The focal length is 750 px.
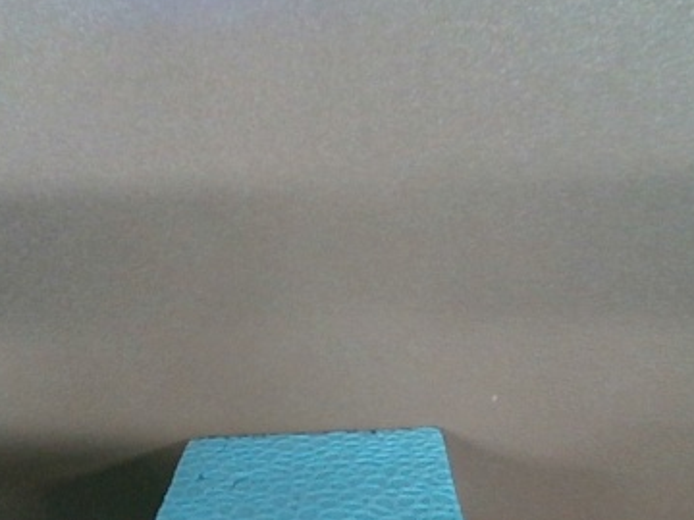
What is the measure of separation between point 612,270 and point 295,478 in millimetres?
81

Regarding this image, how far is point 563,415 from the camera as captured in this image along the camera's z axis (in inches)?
6.78

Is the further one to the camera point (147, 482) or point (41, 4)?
point (147, 482)

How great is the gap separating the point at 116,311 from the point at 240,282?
29mm

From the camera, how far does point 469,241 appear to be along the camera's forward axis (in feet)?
0.54

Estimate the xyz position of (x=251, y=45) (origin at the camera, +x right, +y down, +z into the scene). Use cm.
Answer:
(-2.0, -4.3, 15.5)

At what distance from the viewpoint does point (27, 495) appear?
177 mm

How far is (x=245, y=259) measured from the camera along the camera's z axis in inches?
6.47

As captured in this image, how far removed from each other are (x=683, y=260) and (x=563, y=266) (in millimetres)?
25

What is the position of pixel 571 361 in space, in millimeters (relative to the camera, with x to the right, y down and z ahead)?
(50, 23, 169)

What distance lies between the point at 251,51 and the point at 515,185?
61 millimetres

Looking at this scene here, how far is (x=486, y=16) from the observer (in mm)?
154

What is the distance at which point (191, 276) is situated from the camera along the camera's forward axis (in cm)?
16.5

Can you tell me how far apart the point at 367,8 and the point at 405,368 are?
77mm

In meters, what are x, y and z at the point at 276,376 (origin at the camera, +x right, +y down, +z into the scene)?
(-0.016, 0.027, 0.170)

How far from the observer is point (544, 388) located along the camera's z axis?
0.17m

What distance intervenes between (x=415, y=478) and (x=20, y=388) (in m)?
0.10

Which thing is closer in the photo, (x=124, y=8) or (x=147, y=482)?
(x=124, y=8)

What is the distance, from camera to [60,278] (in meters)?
0.17

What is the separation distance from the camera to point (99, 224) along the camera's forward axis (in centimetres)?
16.2
